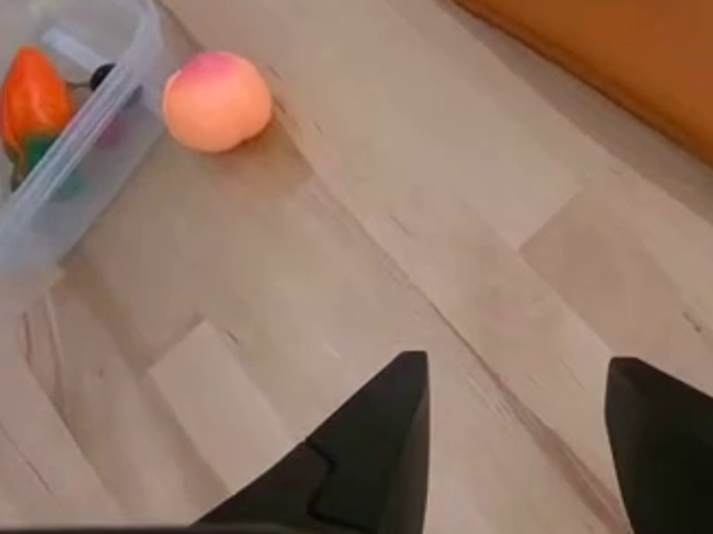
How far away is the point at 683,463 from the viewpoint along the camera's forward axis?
77 millimetres

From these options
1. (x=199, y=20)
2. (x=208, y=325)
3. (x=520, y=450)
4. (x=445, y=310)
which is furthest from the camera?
(x=199, y=20)

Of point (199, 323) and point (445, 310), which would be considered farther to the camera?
point (199, 323)

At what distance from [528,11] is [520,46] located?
18 mm

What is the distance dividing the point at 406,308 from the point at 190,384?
0.118 m

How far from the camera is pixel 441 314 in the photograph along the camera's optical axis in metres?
0.343

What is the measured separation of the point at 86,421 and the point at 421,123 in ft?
0.770

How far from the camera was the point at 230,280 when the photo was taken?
38.2cm

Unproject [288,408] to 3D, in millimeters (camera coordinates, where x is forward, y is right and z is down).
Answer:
(356, -32, 70)

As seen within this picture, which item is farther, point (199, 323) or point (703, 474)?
point (199, 323)

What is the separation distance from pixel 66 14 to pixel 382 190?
244 millimetres

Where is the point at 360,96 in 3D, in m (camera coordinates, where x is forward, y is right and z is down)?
(0.386, 0.004, -0.092)

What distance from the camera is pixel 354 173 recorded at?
0.376 meters

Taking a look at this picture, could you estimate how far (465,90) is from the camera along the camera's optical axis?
1.209 feet

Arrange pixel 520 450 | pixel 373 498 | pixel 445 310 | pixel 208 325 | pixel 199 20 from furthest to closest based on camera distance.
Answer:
pixel 199 20, pixel 208 325, pixel 445 310, pixel 520 450, pixel 373 498

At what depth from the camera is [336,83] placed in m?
0.393

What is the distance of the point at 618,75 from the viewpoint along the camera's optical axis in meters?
0.336

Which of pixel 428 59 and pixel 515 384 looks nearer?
pixel 515 384

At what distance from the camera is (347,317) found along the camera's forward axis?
35.8 cm

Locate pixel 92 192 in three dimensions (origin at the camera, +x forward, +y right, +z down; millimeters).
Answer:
(422, -148, -42)

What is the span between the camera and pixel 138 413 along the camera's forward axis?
37.9 centimetres

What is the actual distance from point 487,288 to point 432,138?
3.37 inches

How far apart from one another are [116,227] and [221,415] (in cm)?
12.5
